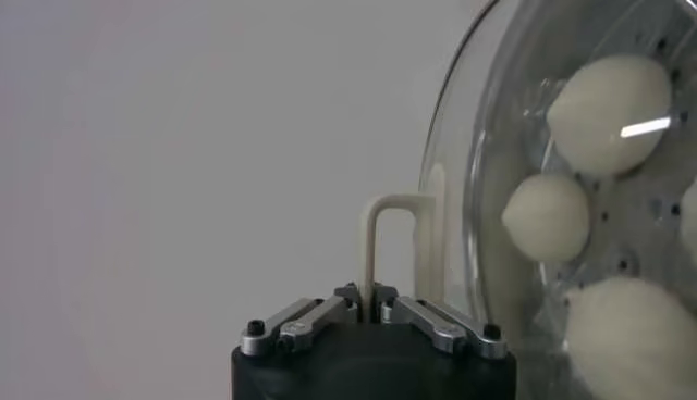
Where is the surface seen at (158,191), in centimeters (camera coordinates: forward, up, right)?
(53.0, 1.4, -28.5)

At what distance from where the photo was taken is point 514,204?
30.6 centimetres

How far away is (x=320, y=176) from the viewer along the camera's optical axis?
53.6 centimetres

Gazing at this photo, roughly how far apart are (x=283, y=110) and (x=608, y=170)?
422 millimetres

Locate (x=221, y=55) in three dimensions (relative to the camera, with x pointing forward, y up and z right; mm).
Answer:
(541, 221, -195)

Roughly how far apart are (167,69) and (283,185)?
251 millimetres

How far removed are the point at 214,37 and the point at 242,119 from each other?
13.4 cm

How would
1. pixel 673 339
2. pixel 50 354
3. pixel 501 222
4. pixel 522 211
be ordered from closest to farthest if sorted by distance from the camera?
pixel 673 339, pixel 522 211, pixel 501 222, pixel 50 354

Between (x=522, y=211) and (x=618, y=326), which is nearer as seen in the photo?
(x=618, y=326)

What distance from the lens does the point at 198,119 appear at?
536 mm

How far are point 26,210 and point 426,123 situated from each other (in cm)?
60.7

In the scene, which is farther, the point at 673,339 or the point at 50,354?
the point at 50,354

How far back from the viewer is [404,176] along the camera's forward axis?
21.18 inches

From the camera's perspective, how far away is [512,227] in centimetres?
30.2

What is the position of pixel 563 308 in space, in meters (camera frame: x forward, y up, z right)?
(0.294, -0.088, 0.177)

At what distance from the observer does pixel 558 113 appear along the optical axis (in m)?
0.245

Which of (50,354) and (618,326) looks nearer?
(618,326)

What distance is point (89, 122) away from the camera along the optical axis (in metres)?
0.532

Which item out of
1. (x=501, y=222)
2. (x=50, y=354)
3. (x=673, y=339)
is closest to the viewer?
(x=673, y=339)

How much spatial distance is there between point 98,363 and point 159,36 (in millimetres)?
495

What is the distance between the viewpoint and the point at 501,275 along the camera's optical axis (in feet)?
1.048

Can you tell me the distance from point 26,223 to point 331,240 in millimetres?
450

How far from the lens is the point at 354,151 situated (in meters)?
0.538
